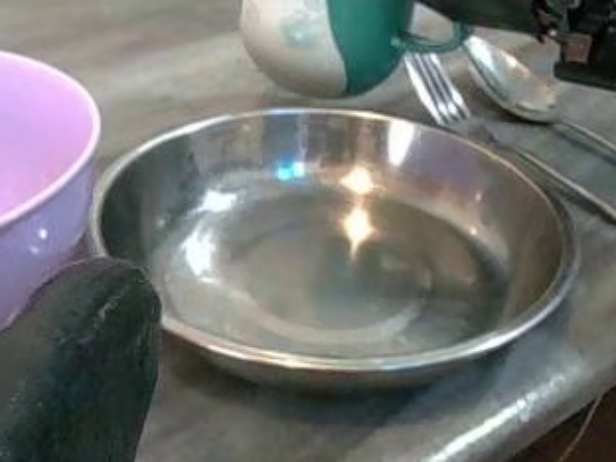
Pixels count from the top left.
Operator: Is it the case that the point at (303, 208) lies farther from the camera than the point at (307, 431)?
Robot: Yes
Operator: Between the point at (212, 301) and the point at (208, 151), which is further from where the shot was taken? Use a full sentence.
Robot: Given the point at (208, 151) and the point at (212, 301), the farther one from the lens is the point at (208, 151).
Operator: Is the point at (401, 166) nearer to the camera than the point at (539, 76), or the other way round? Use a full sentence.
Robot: Weighing the point at (539, 76) against the point at (401, 166) for camera distance, the nearer is the point at (401, 166).
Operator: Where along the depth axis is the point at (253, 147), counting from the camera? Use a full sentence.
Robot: The point at (253, 147) lies at roughly 31.1 cm from the camera.
